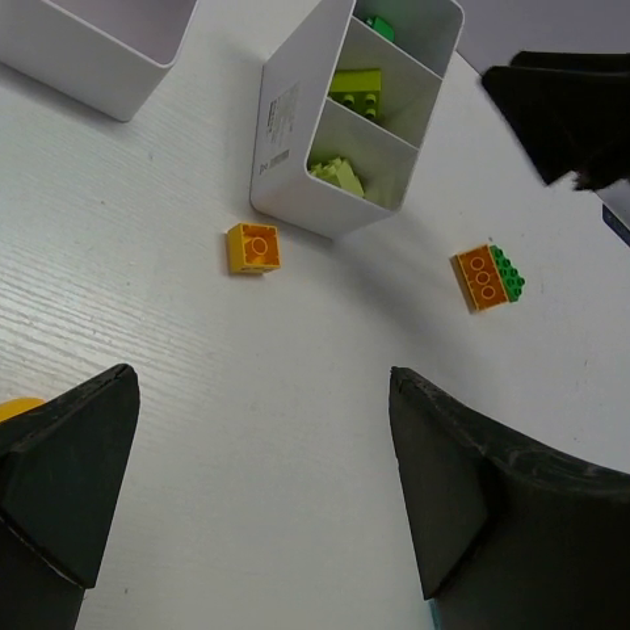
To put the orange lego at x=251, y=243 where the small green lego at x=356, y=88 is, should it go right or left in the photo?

Right.

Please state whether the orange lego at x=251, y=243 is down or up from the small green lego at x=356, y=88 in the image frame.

Down.

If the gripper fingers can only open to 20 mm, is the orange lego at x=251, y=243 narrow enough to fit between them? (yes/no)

No.

